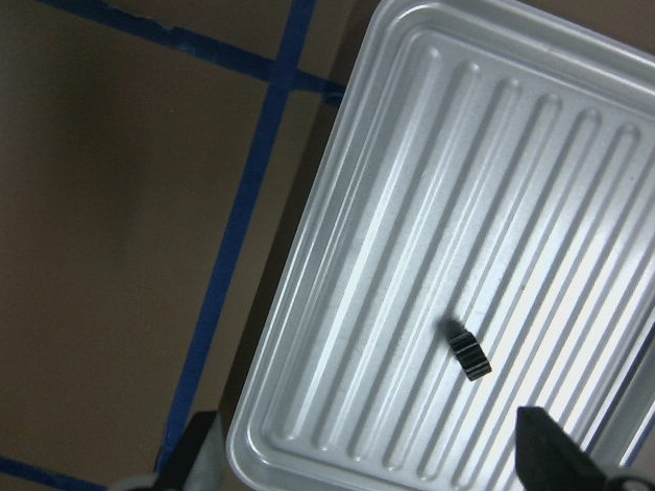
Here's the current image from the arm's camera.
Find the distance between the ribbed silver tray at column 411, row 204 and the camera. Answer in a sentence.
From the lens, the ribbed silver tray at column 411, row 204 is about 23 cm away.
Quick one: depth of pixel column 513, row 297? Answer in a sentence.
In this image, the depth of pixel column 513, row 297 is roughly 24 cm.
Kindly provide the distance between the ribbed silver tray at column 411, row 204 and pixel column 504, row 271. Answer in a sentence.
The distance from the ribbed silver tray at column 411, row 204 to pixel column 504, row 271 is 6 cm.
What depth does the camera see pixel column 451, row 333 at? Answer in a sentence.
From where the picture was taken, pixel column 451, row 333 is about 24 cm away.
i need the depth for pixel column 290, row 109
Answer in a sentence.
Along the camera's viewing axis, pixel column 290, row 109 is 22 cm out.
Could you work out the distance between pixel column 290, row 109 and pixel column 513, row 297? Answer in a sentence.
The distance from pixel column 290, row 109 to pixel column 513, row 297 is 14 cm.
